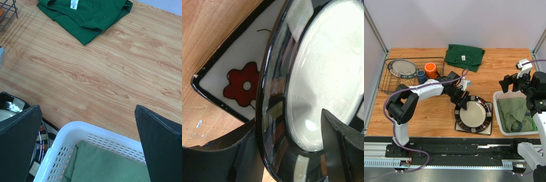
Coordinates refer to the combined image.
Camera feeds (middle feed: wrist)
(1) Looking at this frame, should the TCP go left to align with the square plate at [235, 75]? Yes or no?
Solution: Yes.
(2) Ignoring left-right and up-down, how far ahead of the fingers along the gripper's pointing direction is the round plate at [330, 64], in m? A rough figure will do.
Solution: 0.04 m.
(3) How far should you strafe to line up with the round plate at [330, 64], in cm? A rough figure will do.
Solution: 3 cm right.
